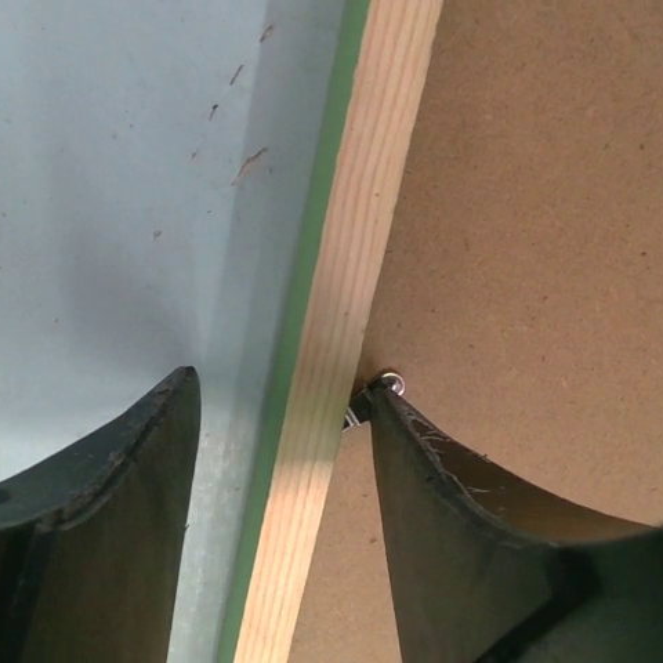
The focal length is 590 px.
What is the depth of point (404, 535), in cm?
10.0
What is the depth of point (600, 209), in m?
0.155
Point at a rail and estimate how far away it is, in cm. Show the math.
Location: (359, 249)
Opposite edges: (282, 320), (362, 338)
Size in pixels = √((362 − 282)² + (338 − 320)²) = 82 px
True size ≈ 2.0 cm
Depth = focal length × true size / size in pixels = 590 × 2.0 / 82 = 14.4 cm
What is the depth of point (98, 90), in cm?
12.8
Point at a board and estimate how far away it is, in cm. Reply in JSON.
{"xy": [638, 249], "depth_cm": 16.1}
